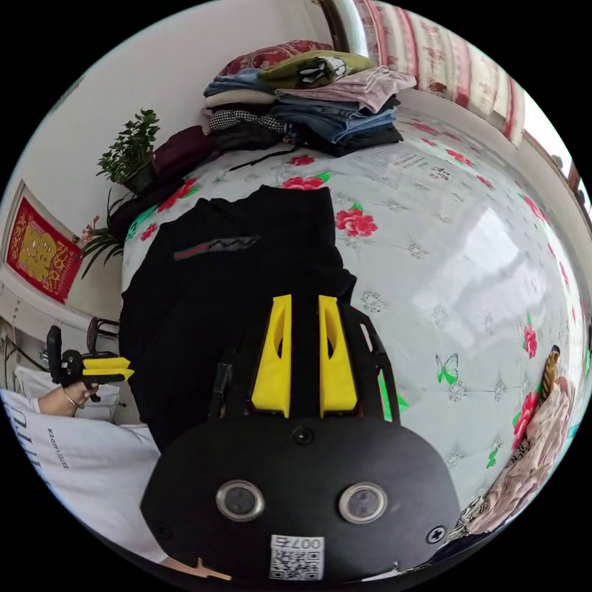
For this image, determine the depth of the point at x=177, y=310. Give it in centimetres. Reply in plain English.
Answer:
Looking through the camera, the point at x=177, y=310 is about 26.6 cm away.
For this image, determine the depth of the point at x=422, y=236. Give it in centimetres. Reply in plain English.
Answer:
Looking through the camera, the point at x=422, y=236 is about 26.2 cm away.
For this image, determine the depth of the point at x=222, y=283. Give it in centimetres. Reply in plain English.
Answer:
Looking through the camera, the point at x=222, y=283 is about 27.6 cm away.
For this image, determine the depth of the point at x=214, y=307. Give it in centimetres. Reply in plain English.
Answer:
Looking through the camera, the point at x=214, y=307 is about 25.5 cm away.
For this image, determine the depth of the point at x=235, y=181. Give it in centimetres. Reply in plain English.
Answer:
Looking through the camera, the point at x=235, y=181 is about 43.0 cm away.
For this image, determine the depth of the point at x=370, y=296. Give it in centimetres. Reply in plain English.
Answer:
Looking through the camera, the point at x=370, y=296 is about 23.9 cm away.
